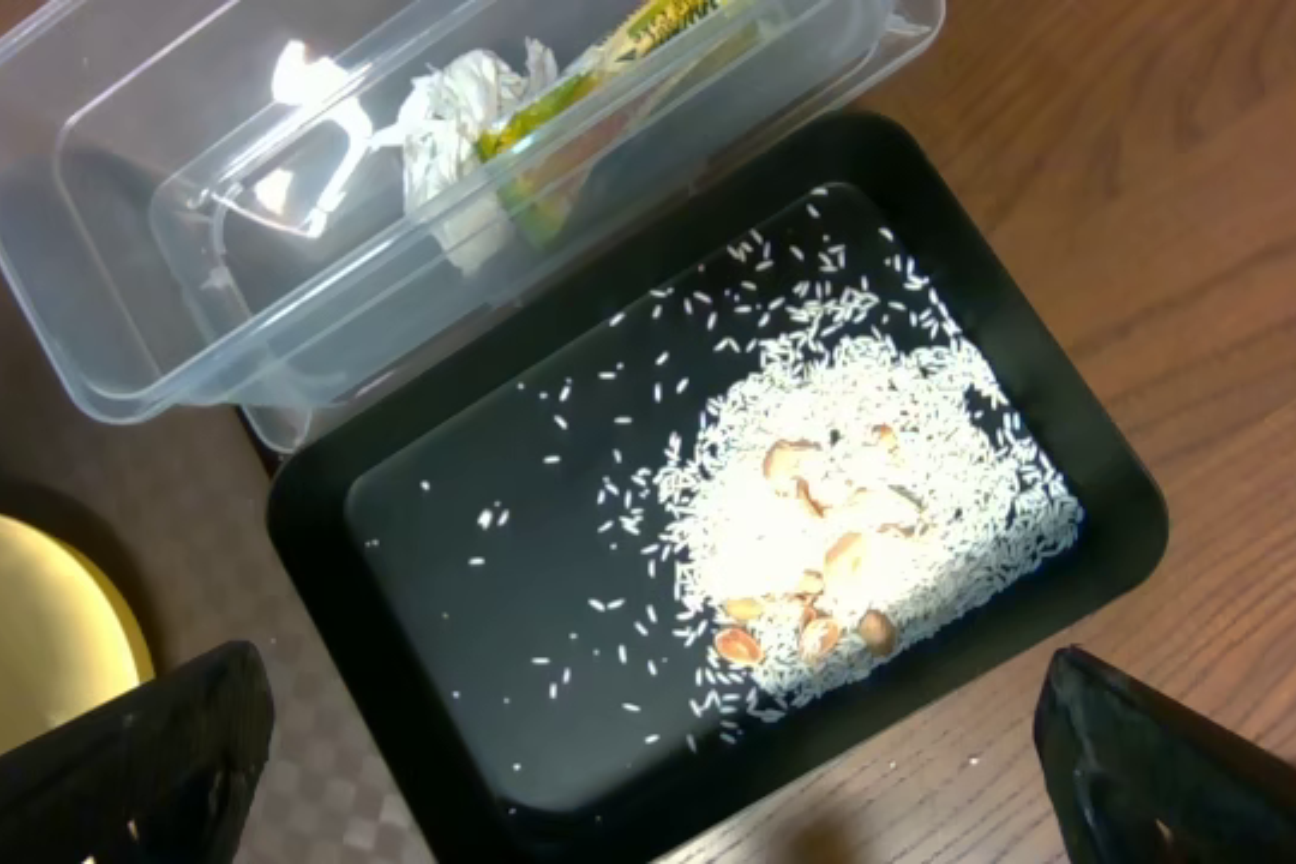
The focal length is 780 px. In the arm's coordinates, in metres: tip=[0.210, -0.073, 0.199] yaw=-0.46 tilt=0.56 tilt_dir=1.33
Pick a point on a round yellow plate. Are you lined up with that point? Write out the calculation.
Round yellow plate: at (13, 639)
Where the gripper would land: (717, 582)
Error right in the image ≈ -0.308 m
Error up in the image ≈ -0.032 m
Image right, in the arm's axes = (cos(yaw), sin(yaw)) = (cos(-0.46), sin(-0.46)) = (0.896, -0.444)
Image up, in the arm's axes = (-sin(yaw), cos(yaw)) = (0.444, 0.896)
Move = error right × image right + error up × image up = -0.308 × (0.896, -0.444) + (-0.032) × (0.444, 0.896) = (-0.290, 0.108) m
New position = tip + move = (0.210, -0.073) + (-0.290, 0.108) = (-0.080, 0.035) m
Distance to move = √((-0.290)² + 0.108²) = 0.309 m
Lined up (within 0.02 m)? 0.309 ≥ 0.02, so no
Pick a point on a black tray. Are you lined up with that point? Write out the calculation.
Black tray: at (435, 625)
Where the gripper would land: (717, 582)
Error right in the image ≈ -0.113 m
Error up in the image ≈ -0.020 m
Image right, in the arm's axes = (cos(yaw), sin(yaw)) = (cos(-0.46), sin(-0.46)) = (0.896, -0.444)
Image up, in the arm's axes = (-sin(yaw), cos(yaw)) = (0.444, 0.896)
Move = error right × image right + error up × image up = -0.113 × (0.896, -0.444) + (-0.020) × (0.444, 0.896) = (-0.110, 0.032) m
New position = tip + move = (0.210, -0.073) + (-0.110, 0.032) = (0.100, -0.041) m
Distance to move = √((-0.110)² + 0.032²) = 0.115 m
Lined up (within 0.02 m)? 0.115 ≥ 0.02, so no
